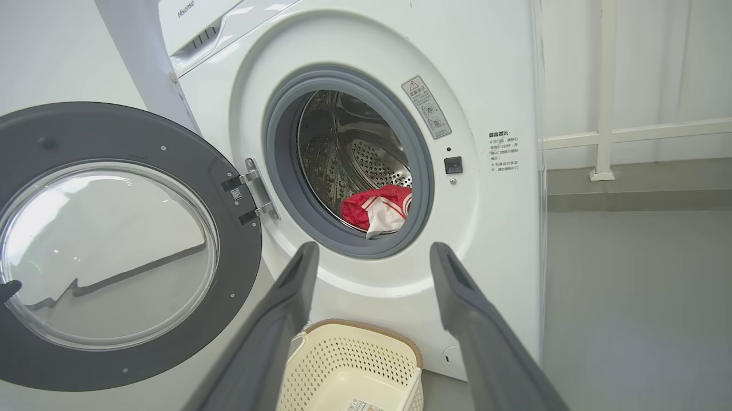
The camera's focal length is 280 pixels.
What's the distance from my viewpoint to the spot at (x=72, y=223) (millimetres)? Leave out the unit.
356
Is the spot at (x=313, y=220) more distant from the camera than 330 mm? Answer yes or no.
Yes
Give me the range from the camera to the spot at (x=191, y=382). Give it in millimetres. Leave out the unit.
709
